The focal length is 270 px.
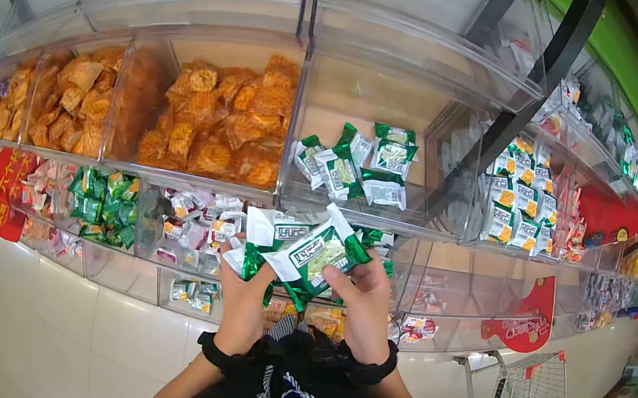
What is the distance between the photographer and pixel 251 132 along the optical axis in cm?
45.9

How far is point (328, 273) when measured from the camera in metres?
0.269

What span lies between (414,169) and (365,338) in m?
0.424

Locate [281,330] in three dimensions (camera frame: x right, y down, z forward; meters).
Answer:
(-0.058, 0.212, 0.403)

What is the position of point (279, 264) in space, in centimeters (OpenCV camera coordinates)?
(-3.9, 6.4, 26.0)

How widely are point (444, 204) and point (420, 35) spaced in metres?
0.390

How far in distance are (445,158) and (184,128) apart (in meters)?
0.529

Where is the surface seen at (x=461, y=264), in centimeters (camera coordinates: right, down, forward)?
(44.9, 19.8, 75.2)

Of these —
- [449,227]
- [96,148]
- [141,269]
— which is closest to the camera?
[96,148]

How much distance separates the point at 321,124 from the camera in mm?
564

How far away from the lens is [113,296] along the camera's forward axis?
3.420 ft

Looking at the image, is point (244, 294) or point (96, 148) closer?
point (244, 294)

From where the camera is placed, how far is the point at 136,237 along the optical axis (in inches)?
19.20

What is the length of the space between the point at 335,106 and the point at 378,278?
16.07 inches

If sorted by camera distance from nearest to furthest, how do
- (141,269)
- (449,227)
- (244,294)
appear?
(244,294)
(449,227)
(141,269)

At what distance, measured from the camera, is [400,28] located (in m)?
0.217

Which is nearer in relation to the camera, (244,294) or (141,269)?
(244,294)

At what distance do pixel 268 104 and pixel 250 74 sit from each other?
0.106 m

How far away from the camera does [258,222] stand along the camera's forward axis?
0.889ft

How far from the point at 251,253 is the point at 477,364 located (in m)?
1.759

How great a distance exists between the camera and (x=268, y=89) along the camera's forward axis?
1.531 ft

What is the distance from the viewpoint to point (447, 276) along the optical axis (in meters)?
0.839

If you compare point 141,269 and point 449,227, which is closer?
point 449,227
